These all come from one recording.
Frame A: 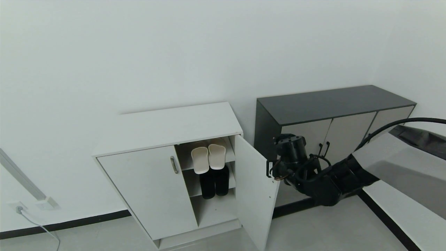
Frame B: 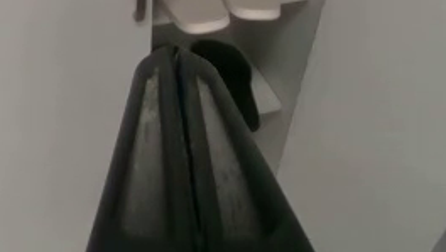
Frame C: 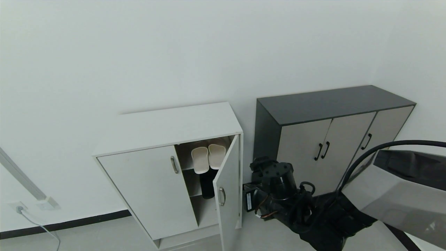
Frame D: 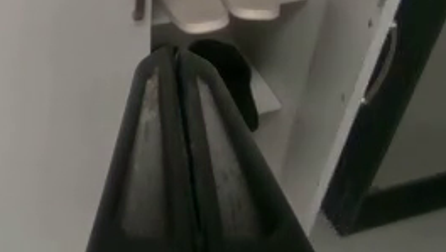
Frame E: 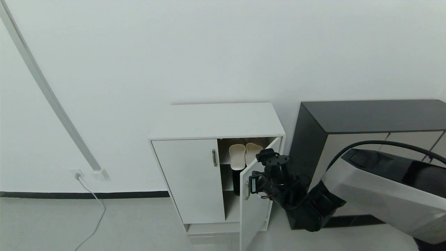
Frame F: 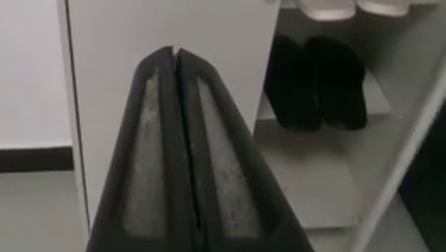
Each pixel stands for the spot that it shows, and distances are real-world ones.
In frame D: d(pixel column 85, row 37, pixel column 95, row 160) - 0.186 metres
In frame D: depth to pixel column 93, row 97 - 0.589 metres
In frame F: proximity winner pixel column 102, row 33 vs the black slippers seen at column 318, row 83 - pixel column 102, row 33
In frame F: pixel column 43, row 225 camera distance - 1.018 metres
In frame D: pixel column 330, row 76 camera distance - 0.720 metres
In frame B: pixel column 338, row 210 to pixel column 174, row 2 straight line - 0.391 metres
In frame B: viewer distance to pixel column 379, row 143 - 0.719 metres
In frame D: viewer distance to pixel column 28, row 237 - 0.718 metres
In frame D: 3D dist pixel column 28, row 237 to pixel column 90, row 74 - 0.279 metres
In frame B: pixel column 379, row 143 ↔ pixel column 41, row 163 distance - 0.406 metres
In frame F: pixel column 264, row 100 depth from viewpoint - 0.850 metres
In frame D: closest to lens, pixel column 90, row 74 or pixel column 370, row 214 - pixel column 90, row 74
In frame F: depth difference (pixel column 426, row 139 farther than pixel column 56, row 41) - 0.173 metres
